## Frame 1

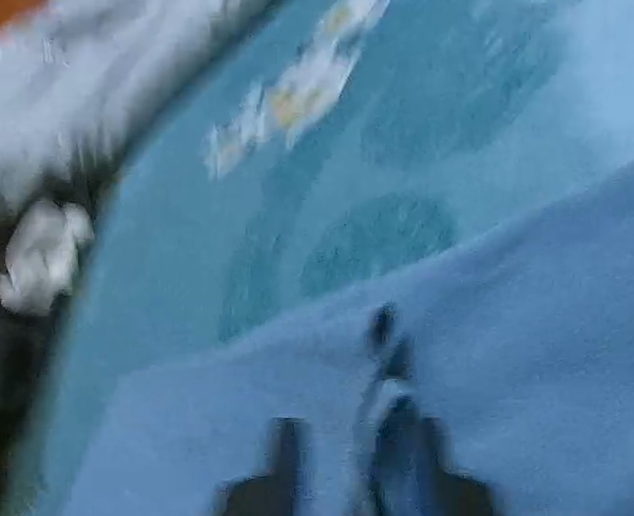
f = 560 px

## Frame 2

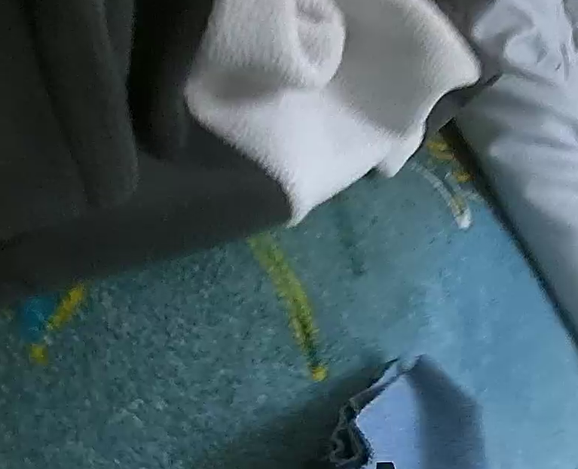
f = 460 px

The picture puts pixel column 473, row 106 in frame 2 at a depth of 25.6 cm.
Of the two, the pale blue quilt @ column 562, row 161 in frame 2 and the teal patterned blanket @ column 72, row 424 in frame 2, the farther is the pale blue quilt.
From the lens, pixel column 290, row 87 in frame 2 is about 13.3 cm away.
